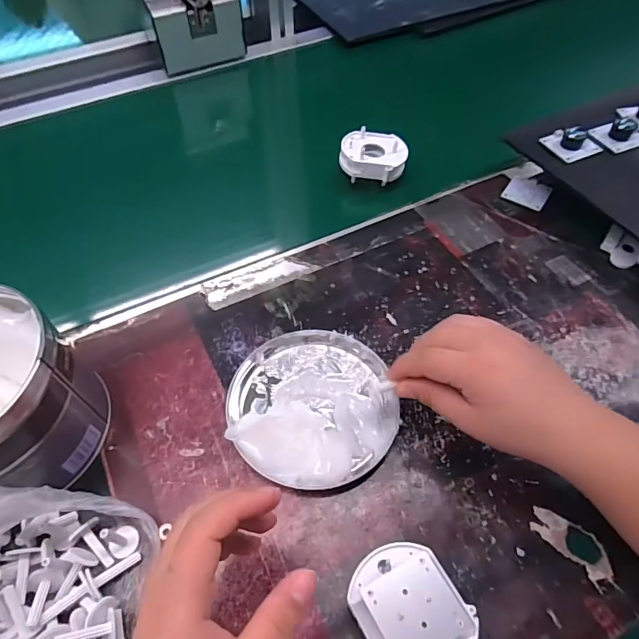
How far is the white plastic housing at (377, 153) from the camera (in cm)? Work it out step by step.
Endpoints: (338, 156), (408, 156)
True size ≈ 7.6 cm
Size in the image = 408 - 338 = 70 px
Focal length ≈ 450 px
Depth = focal length × true size / size in the image = 450 × 7.6 / 70 = 48.9 cm
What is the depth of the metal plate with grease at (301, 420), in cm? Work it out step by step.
Endpoints: (224, 410), (400, 410)
True size ≈ 13.4 cm
Size in the image = 400 - 224 = 176 px
Depth = focal length × true size / size in the image = 450 × 13.4 / 176 = 34.3 cm
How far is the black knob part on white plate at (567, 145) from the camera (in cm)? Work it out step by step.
Endpoints: (538, 140), (603, 150)
True size ≈ 6.6 cm
Size in the image = √((603 - 538)² + (150 - 140)²) = 66 px
Depth = focal length × true size / size in the image = 450 × 6.6 / 66 = 45.0 cm
